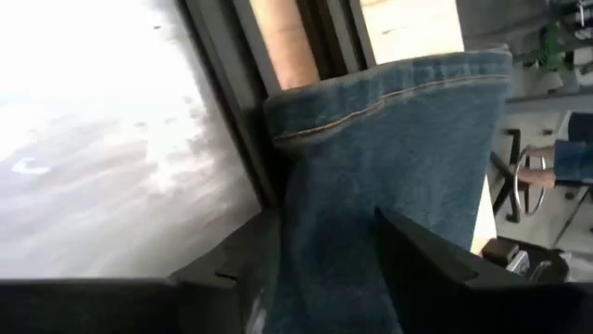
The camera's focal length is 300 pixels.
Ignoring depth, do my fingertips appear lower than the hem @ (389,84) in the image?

Yes.

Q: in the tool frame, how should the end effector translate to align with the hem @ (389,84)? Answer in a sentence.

Before approaching the hem @ (389,84), the arm must first move 2.2 centimeters to the right and 4.6 centimeters up.

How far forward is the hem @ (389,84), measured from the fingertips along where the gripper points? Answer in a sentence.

The axial distance from the jaws to the hem @ (389,84) is 1.5 centimeters.

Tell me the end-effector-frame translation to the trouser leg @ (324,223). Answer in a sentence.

The arm brings its fingertips to the trouser leg @ (324,223) by translating the gripper 0.1 centimeters to the left, 0.0 centimeters down and 0.2 centimeters back.

